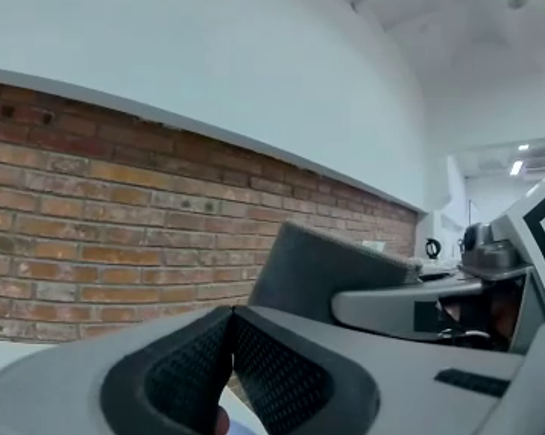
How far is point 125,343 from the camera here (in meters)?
0.062

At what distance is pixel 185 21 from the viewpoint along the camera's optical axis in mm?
512

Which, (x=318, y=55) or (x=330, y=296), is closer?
(x=330, y=296)

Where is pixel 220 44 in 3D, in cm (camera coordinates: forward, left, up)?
(60.0, 14.6, 55.1)

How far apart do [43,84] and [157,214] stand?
47.0 cm

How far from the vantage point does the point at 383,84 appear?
4.963ft

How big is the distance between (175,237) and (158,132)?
335 mm

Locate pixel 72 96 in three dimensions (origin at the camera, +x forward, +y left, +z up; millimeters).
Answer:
(386, 487, 299)

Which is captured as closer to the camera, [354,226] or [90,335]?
[90,335]

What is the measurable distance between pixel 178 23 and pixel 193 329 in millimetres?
776

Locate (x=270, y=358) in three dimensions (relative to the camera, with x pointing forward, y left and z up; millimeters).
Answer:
(79, -1, -52)

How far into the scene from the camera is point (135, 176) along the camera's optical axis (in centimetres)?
57.8

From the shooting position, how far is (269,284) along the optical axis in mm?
203

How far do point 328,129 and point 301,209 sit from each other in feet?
1.261

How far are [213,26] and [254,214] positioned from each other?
685 millimetres

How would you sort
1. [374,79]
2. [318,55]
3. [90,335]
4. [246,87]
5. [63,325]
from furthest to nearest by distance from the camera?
1. [374,79]
2. [318,55]
3. [246,87]
4. [90,335]
5. [63,325]

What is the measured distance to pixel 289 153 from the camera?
829mm

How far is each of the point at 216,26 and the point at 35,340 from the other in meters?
1.100

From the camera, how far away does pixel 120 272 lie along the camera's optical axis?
1.832ft

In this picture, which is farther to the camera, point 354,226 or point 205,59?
point 354,226

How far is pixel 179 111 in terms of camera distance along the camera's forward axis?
0.525 meters

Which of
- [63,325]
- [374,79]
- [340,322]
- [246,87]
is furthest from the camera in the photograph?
[374,79]

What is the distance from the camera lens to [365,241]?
5.073 ft
